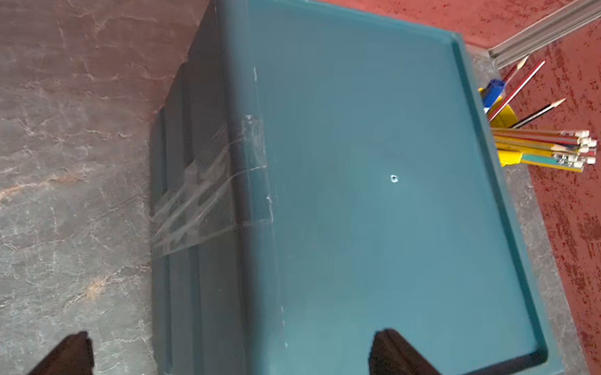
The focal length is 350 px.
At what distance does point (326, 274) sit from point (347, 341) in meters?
0.027

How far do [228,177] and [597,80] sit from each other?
76.6 cm

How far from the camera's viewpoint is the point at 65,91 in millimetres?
309

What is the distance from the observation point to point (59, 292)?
0.279 meters

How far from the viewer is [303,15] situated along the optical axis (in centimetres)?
19.5

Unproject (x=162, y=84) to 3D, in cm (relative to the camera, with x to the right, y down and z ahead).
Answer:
(-15.9, -11.1, 36.8)

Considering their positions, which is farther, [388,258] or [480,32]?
[480,32]

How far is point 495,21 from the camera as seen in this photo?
27.83 inches

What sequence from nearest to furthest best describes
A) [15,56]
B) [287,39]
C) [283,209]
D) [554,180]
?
[283,209], [287,39], [15,56], [554,180]

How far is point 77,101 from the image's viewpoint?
314 millimetres

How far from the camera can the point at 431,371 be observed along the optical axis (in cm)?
8.8

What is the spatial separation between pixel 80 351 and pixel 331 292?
0.108 meters

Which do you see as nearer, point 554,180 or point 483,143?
point 483,143

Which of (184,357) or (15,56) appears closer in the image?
(184,357)

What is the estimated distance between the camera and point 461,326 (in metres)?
0.207

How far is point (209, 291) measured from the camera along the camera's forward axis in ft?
0.602

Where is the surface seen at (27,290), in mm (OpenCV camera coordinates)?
(-233, 84, 266)

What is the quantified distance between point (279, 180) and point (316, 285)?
0.151 feet

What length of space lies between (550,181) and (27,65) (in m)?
0.861

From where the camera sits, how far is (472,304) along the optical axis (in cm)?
21.6

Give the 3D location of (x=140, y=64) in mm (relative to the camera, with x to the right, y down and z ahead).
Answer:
(-182, -132, 358)

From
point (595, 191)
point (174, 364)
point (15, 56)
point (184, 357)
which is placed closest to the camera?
point (184, 357)

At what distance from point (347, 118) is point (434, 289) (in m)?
0.094
